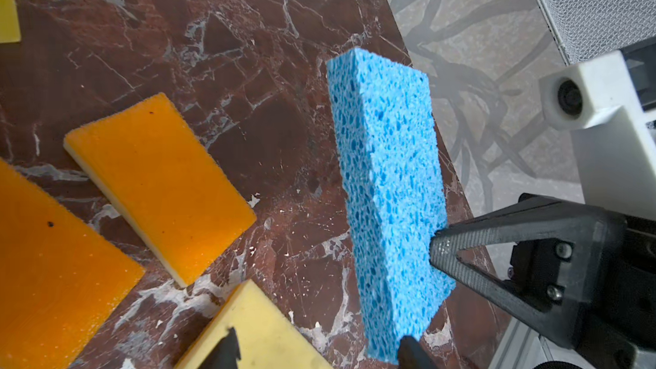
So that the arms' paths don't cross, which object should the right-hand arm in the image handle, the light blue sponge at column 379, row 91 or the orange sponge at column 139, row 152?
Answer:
the light blue sponge
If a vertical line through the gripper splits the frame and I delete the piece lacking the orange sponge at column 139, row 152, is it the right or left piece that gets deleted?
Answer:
right
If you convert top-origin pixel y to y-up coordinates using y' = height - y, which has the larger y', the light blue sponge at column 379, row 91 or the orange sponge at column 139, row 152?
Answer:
the light blue sponge
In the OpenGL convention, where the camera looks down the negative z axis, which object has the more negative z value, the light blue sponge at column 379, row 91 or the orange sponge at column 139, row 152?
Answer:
the orange sponge
